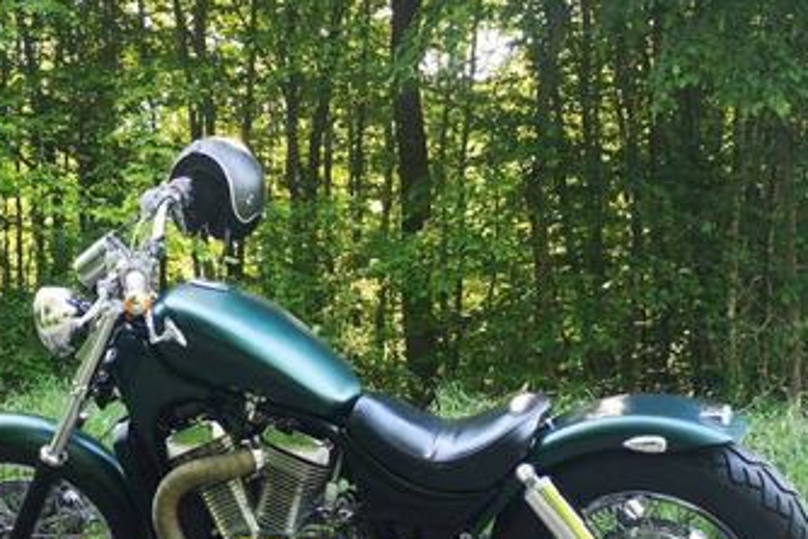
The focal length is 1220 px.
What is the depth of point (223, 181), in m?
3.660
